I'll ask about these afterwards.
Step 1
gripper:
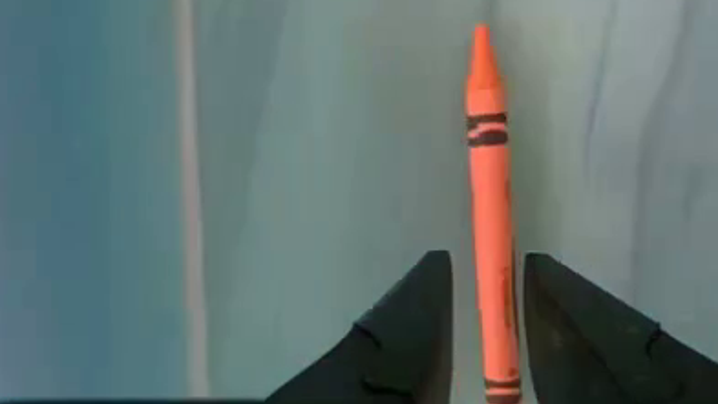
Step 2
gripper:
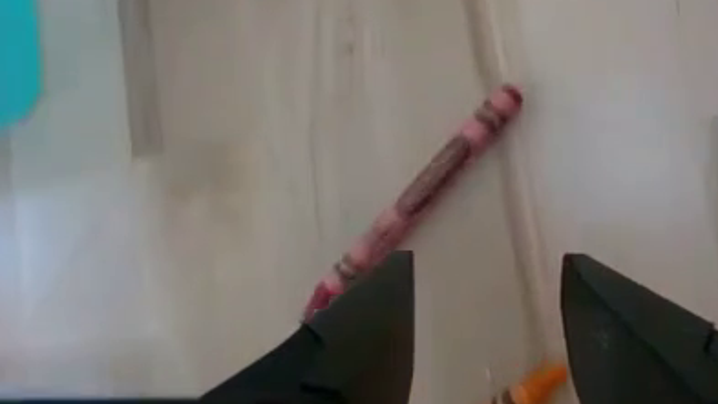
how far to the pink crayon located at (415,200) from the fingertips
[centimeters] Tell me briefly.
Around 6.9 cm to the pink crayon located at (415,200).
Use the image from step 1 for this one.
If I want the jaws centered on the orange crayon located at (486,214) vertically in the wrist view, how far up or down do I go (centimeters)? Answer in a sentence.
Shift 0.5 cm up to line up.
